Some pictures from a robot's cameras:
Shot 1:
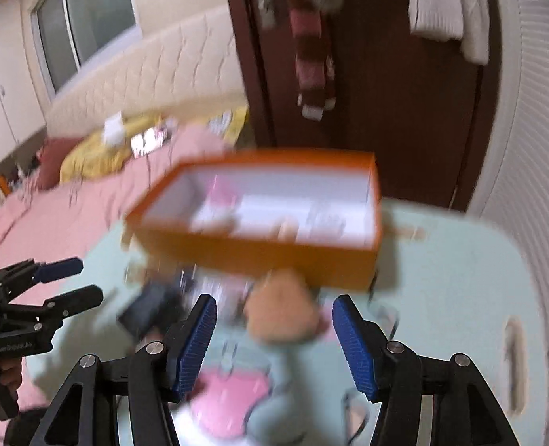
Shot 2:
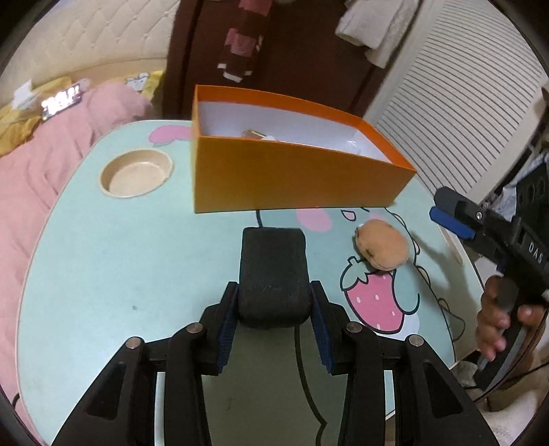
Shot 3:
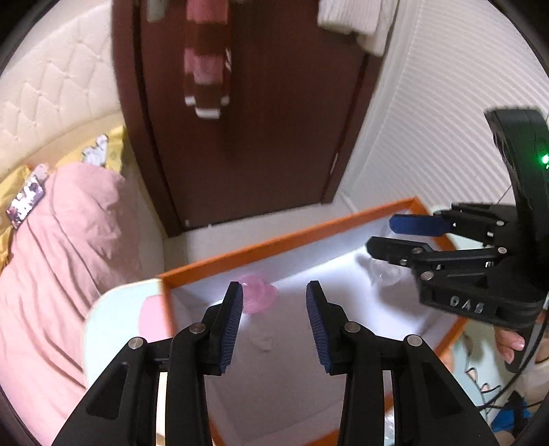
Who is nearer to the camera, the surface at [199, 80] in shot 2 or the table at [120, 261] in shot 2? the table at [120, 261] in shot 2
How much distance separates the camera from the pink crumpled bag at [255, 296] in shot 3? 6.0 inches
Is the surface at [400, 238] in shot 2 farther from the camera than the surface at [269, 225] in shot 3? no
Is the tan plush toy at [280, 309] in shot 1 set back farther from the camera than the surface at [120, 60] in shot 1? no
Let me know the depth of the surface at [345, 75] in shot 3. 20.2 inches
